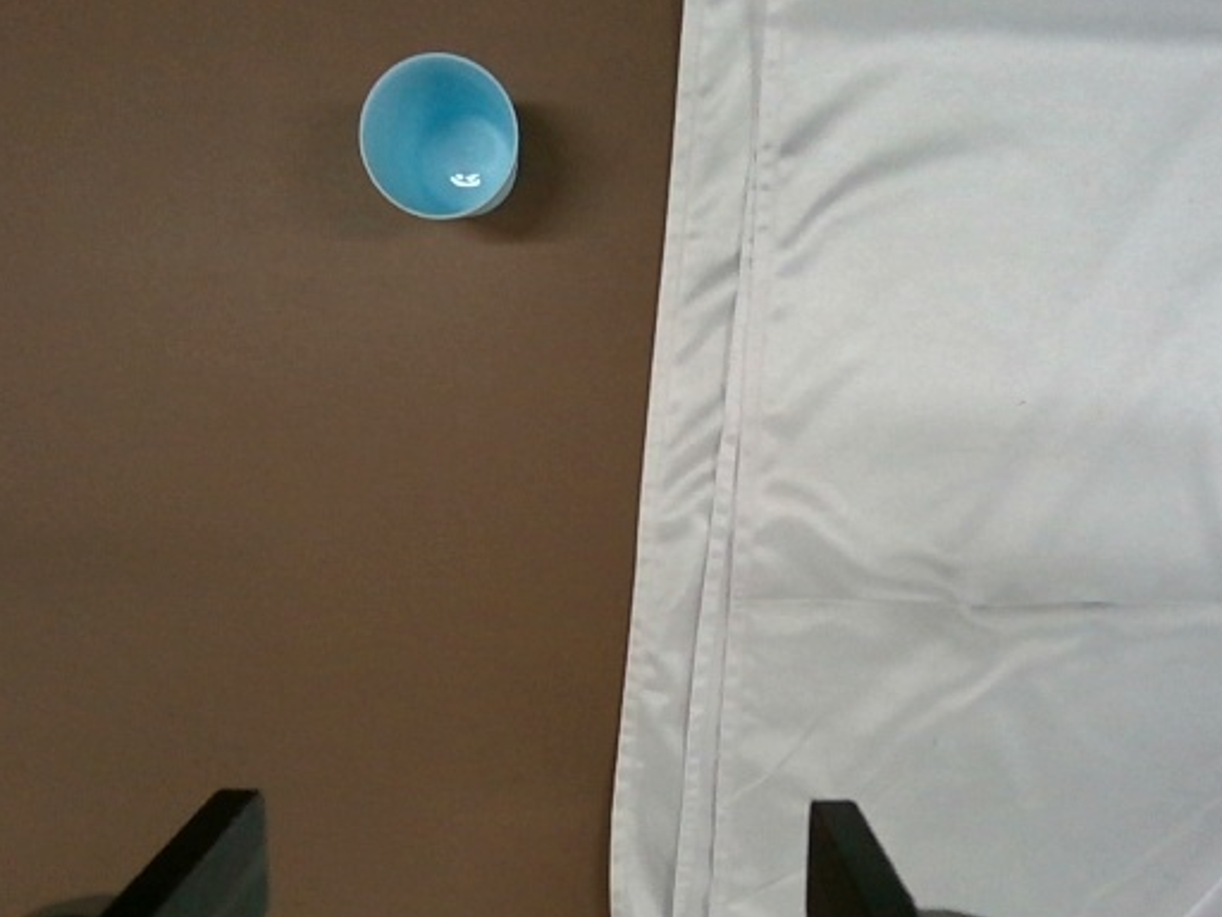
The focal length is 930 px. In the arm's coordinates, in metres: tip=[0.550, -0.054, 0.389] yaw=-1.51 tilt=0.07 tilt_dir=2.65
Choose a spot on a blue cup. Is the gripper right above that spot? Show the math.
Blue cup: at (437, 118)
Going straight down, the gripper lands at: (606, 496)
Gap right in the image ≈ -0.087 m
Gap up in the image ≈ 0.216 m
Image right, in the arm's axes = (cos(yaw), sin(yaw)) = (cos(-1.51), sin(-1.51)) = (0.061, -0.998)
Image up, in the arm's axes = (-sin(yaw), cos(yaw)) = (0.998, 0.061)
Move = gap right × image right + gap up × image up = -0.087 × (0.061, -0.998) + 0.216 × (0.998, 0.061) = (0.210, 0.100) m
Target = tip + move = (0.550, -0.054) + (0.210, 0.100) = (0.760, 0.046) m
Length of the move = √(0.210² + 0.100²) = 0.233 m
Lined up (within 0.02 m)? 0.233 ≥ 0.02, so no
